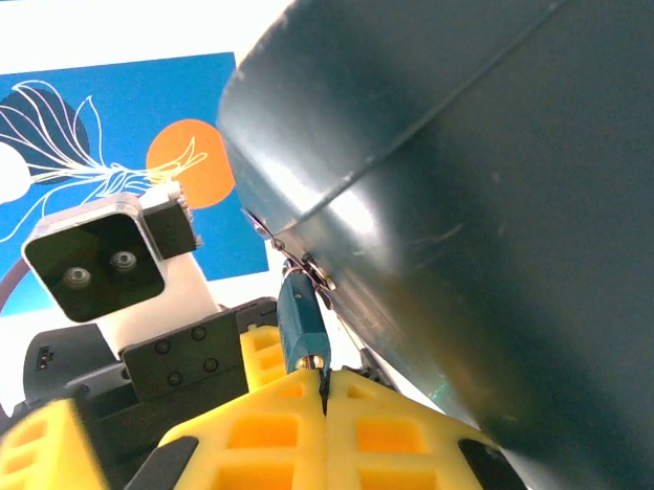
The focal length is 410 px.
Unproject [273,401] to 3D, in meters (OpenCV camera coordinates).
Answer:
(-0.010, 0.028, 0.074)

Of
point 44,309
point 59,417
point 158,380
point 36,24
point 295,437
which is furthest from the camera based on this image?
point 44,309

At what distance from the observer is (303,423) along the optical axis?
68 mm

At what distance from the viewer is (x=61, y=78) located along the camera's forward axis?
2.245 feet

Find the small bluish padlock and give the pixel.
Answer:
(301, 325)

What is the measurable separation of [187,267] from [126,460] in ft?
0.284

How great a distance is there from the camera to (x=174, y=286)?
0.552 feet

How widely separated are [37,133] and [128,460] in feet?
2.370

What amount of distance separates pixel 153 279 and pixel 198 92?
65.8 centimetres

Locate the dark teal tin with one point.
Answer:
(460,201)

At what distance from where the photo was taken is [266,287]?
0.824 metres

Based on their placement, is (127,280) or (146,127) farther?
(146,127)

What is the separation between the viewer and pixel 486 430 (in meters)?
0.071

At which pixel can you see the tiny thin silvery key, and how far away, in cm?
(325, 383), 8.1 cm

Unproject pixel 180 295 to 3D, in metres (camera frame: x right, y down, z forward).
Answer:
(-0.061, 0.021, 0.170)

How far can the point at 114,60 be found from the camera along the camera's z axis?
27.35 inches

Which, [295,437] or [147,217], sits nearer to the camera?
[295,437]

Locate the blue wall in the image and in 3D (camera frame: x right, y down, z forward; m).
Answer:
[104, 107], at (-0.388, -0.240, 0.705)

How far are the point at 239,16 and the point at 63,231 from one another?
0.702 m

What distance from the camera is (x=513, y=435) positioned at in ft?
0.215

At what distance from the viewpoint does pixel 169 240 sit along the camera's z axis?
0.533ft
